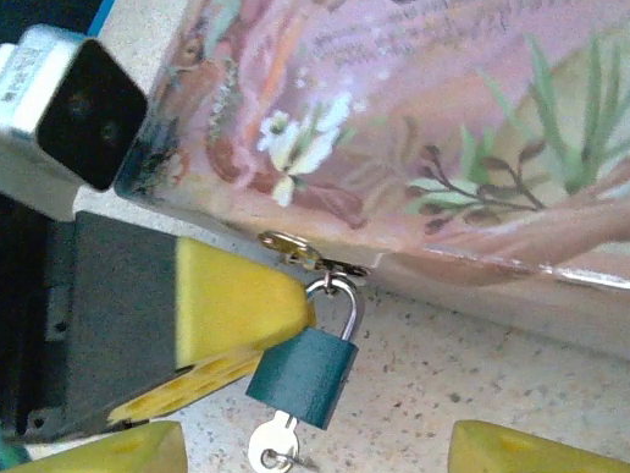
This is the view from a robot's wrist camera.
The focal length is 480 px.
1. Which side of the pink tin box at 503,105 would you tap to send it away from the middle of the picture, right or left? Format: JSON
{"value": "left"}
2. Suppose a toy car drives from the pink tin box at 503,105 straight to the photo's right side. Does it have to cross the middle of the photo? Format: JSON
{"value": "no"}
